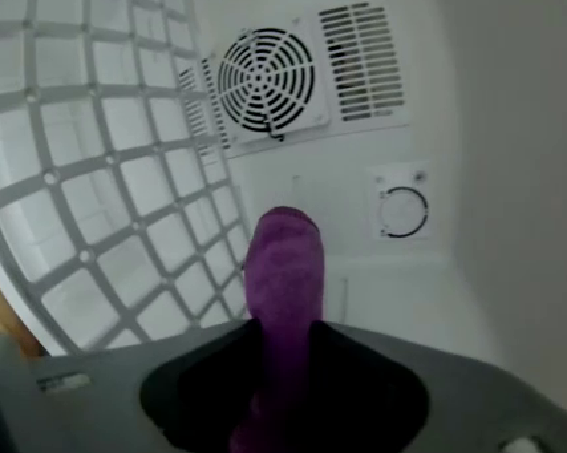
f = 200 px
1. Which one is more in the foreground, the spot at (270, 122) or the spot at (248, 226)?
The spot at (270, 122) is the nearer one.
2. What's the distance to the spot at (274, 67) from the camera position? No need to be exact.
Around 12 cm.
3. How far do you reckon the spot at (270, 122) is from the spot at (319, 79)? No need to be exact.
It comes to 5 cm.
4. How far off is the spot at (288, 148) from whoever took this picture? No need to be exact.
16 cm.
